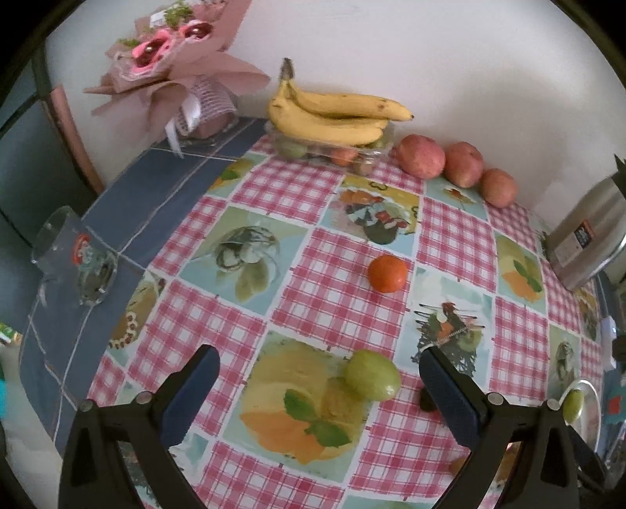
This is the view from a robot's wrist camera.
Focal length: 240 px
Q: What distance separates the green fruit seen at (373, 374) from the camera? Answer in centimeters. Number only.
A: 15.8
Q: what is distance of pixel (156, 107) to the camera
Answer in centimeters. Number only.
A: 24.8
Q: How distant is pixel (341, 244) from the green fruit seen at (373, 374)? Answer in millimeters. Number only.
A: 144
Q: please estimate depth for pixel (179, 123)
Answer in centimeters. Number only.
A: 27.7
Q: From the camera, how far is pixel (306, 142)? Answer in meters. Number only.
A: 0.304
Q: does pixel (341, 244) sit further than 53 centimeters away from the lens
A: No.
